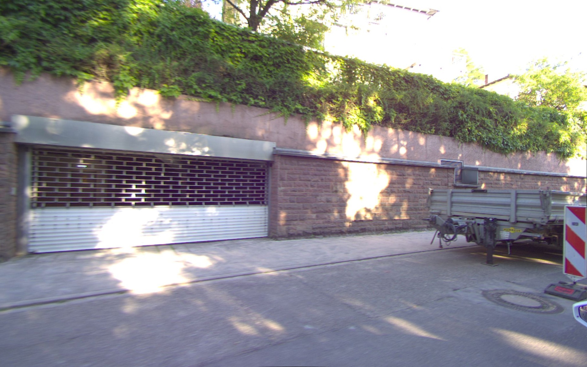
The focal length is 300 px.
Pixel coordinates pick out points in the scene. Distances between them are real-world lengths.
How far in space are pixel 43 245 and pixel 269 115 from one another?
6014mm

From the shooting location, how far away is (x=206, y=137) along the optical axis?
7467 mm

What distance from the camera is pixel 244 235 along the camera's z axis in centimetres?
831

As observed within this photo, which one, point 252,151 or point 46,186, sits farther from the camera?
point 46,186

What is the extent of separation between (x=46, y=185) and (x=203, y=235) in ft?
27.1

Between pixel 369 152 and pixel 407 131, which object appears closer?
pixel 369 152

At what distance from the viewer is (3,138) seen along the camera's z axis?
5.42 m

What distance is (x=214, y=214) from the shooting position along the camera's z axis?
310 inches

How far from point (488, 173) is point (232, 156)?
11.2m

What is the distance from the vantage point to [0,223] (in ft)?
17.7

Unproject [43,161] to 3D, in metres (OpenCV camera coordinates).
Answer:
(-9.39, -0.88, 11.19)

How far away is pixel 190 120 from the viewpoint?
7.63 m

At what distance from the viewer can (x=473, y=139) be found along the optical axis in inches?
534

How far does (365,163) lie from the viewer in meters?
9.77

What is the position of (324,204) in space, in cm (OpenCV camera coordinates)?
(87, 54, 896)

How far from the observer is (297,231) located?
27.8 ft

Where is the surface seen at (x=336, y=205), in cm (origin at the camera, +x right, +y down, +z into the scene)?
(125, 57, 921)

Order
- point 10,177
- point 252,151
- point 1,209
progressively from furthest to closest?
point 252,151 → point 10,177 → point 1,209

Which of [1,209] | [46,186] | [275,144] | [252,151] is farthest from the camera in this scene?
[46,186]

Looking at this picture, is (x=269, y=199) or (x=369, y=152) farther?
(x=369, y=152)

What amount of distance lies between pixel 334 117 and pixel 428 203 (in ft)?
13.1

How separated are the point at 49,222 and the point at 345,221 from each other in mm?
7335

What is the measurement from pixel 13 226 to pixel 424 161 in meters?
12.4
